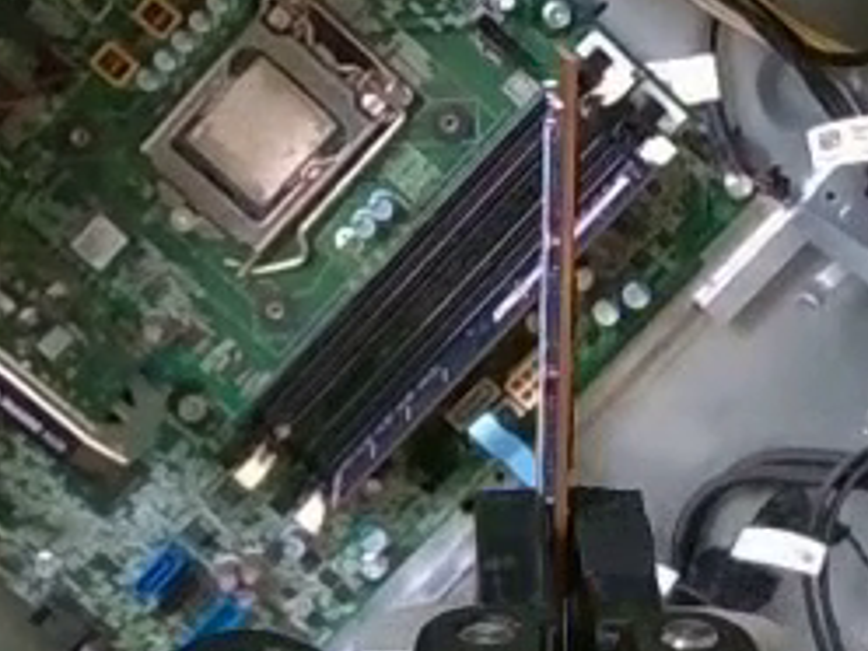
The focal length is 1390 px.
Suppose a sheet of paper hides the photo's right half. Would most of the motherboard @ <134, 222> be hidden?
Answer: no
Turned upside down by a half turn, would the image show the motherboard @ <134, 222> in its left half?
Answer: no
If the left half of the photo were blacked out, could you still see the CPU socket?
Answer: no
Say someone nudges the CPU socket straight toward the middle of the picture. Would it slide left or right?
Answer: right
